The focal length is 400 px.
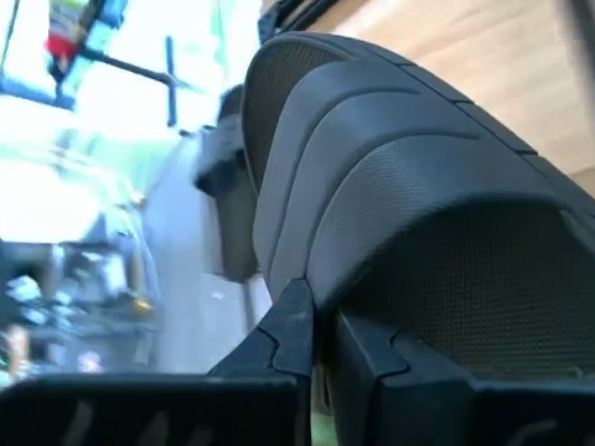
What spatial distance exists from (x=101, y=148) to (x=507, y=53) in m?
3.289

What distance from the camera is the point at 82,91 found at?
2952 millimetres

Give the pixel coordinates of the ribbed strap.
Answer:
[439, 186]

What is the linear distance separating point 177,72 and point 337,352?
3322 mm

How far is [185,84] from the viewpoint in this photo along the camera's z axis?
2.943 meters

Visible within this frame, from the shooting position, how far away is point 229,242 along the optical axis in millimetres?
467

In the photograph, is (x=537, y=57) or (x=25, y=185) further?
(x=25, y=185)

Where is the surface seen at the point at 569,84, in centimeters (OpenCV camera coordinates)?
(26.1, -13.3, 39.4)

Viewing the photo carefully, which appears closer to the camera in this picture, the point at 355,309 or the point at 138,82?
the point at 355,309

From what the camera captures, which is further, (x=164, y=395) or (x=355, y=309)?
(x=355, y=309)

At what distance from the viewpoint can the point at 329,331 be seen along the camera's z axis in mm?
86

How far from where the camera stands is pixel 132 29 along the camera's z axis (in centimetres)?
296.8

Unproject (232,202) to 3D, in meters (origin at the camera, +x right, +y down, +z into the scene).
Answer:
(-0.076, -0.024, 0.466)

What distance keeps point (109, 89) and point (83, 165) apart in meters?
0.634

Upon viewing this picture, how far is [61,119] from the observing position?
297.8cm

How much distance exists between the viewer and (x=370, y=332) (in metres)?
0.072

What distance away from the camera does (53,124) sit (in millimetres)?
2968

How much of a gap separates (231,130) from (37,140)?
3.173 metres
